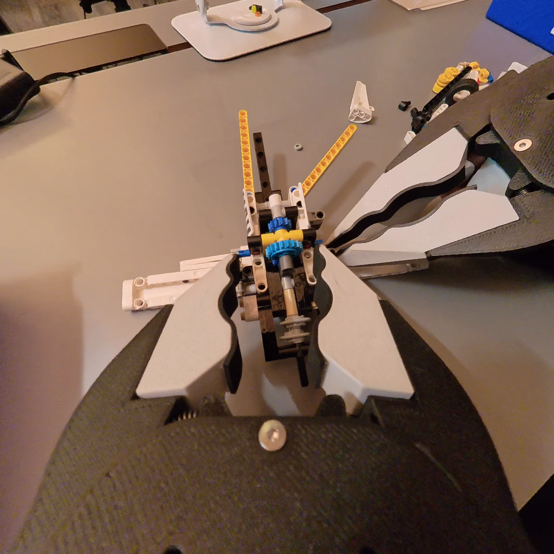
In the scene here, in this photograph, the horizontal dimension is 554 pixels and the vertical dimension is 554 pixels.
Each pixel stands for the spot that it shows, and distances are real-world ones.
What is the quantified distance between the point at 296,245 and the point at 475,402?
0.154 m

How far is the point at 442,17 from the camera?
1.294ft

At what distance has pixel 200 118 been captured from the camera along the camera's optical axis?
10.85 inches

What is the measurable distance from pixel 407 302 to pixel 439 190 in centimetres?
8.1

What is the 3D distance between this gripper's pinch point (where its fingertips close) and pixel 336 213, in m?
0.094

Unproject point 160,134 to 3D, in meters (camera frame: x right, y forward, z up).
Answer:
(-0.132, 0.262, 0.160)

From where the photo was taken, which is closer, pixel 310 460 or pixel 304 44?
pixel 310 460

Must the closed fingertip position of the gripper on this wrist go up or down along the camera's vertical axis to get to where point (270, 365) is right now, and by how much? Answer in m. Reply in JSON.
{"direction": "down", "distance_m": 0.075}

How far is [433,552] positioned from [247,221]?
144 millimetres

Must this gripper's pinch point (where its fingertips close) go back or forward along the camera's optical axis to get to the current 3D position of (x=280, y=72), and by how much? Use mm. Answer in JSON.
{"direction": "forward", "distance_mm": 167}

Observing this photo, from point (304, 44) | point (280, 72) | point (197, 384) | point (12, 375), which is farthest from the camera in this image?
point (304, 44)

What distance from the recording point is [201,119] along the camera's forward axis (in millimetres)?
275

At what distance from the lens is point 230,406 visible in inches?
5.81

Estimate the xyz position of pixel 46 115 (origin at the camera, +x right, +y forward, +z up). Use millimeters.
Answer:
(-274, 276, 192)

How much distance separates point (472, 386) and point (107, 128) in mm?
420

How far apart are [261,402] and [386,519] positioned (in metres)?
0.120

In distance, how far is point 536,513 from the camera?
12.6 centimetres

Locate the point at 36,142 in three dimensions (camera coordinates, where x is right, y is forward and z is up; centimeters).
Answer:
(-26.4, 25.5, 14.7)

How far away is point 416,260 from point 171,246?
0.184m

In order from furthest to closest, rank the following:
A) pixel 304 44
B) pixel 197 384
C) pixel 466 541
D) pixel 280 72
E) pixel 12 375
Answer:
pixel 304 44 → pixel 280 72 → pixel 12 375 → pixel 197 384 → pixel 466 541

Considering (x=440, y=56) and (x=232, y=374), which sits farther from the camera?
(x=440, y=56)

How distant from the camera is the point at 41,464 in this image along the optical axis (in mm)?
134

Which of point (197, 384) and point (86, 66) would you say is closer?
point (197, 384)

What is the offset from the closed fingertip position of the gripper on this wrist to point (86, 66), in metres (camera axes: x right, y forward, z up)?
(-0.265, 0.171, 0.278)

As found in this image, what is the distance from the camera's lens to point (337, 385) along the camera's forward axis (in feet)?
0.225

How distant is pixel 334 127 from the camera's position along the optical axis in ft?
0.881

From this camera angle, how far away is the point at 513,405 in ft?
0.487
